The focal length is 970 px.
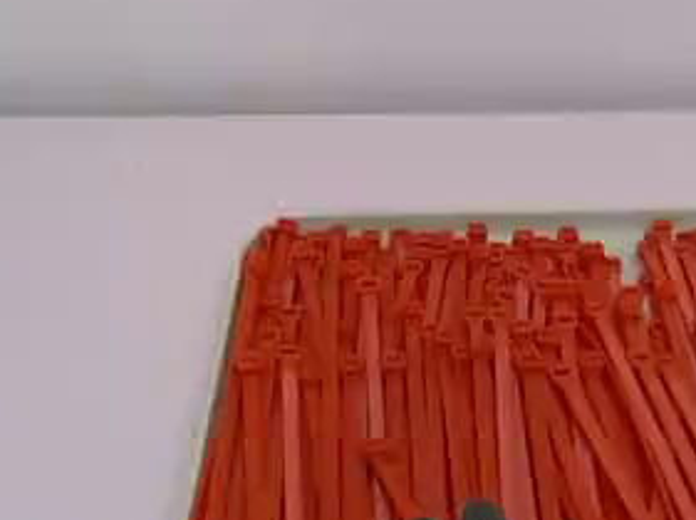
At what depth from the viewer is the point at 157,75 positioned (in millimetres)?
581

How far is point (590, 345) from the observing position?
37.1 centimetres

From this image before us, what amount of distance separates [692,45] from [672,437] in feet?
1.01

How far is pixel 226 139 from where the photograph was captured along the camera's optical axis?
53.6 centimetres

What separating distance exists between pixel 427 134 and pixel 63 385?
0.806 feet

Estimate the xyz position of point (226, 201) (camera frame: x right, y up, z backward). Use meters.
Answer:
(-0.059, 0.029, -0.484)

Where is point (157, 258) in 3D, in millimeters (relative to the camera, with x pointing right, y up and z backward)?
(-85, 1, -447)

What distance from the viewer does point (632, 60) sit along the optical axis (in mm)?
560

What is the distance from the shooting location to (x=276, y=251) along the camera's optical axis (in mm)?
431

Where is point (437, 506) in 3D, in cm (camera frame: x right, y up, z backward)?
(2.9, -7.8, -31.1)

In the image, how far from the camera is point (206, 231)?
46.3 cm

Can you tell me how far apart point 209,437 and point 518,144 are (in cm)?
25.9

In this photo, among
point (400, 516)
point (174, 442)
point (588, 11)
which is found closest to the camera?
point (400, 516)

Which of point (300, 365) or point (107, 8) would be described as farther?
point (107, 8)

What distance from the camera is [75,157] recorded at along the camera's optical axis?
0.53 metres

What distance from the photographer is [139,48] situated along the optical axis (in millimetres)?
571

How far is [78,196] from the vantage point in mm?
492

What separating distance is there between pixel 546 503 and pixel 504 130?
27.7 cm

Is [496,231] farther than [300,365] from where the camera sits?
Yes

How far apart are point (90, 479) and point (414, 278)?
0.492 ft

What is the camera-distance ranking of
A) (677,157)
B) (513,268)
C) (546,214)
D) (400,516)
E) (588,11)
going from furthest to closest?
1. (588,11)
2. (677,157)
3. (546,214)
4. (513,268)
5. (400,516)

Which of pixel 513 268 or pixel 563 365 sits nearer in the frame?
pixel 563 365

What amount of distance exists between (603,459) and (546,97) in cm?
30.7
